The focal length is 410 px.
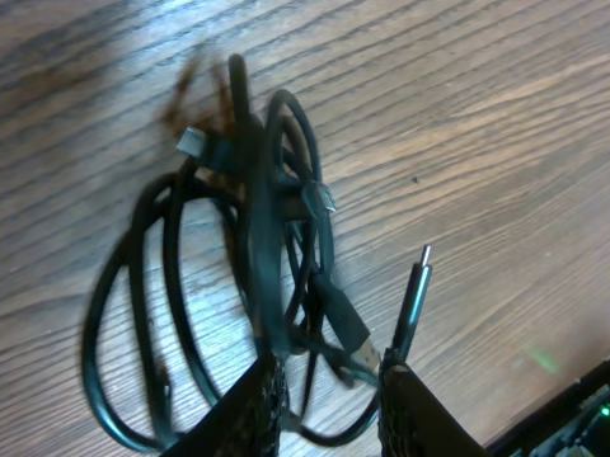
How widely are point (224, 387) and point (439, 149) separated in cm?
17.3

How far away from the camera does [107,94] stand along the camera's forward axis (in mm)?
146

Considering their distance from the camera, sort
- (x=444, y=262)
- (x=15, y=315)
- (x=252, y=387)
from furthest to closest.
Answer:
1. (x=444, y=262)
2. (x=15, y=315)
3. (x=252, y=387)

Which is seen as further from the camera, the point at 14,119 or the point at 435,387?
the point at 435,387

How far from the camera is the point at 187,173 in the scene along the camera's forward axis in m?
0.17

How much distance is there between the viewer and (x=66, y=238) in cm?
16.2

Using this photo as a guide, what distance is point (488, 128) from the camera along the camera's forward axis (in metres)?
0.22

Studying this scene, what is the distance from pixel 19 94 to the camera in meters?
0.14

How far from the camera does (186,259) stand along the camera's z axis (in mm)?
185

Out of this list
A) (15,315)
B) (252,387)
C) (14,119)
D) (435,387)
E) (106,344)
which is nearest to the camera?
(252,387)

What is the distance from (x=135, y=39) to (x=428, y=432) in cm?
14.6

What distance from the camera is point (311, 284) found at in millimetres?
204

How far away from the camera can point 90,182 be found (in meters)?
0.16

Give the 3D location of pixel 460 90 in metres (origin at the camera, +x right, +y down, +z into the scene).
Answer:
(0.079, -0.070, 0.203)

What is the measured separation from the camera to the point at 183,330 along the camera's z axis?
195 millimetres

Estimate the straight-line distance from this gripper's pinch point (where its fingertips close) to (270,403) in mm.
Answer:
18

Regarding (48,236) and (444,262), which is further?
(444,262)

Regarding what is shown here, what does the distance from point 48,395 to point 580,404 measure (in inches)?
18.79

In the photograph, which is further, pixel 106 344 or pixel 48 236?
pixel 106 344

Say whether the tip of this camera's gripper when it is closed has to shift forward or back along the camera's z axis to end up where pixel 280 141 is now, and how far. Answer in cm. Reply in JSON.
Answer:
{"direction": "forward", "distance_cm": 7.4}

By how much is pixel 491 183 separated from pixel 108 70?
0.674ft

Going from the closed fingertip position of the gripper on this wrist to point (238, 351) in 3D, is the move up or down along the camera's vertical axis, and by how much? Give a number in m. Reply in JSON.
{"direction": "down", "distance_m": 0.030}

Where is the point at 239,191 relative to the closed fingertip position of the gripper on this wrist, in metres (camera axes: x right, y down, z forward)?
(-0.034, -0.050, 0.083)

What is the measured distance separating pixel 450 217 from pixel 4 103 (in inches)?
8.32

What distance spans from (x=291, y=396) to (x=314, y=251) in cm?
10.8

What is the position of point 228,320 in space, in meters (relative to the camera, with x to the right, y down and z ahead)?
(-0.038, 0.046, 0.209)

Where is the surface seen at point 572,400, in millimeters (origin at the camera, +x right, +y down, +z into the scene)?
(291, 188, 424)
